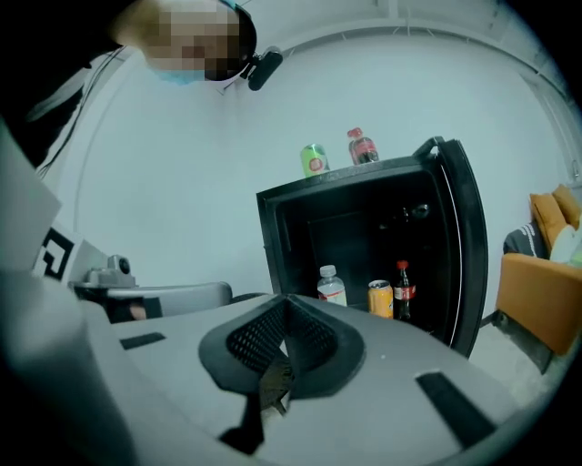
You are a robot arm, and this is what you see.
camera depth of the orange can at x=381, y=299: 266 millimeters.
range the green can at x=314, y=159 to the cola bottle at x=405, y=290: 382 millimeters.
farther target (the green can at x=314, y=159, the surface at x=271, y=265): The green can at x=314, y=159.
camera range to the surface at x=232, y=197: 1017 millimeters.
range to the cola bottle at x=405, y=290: 258 millimeters.
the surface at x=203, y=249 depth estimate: 717 millimeters.
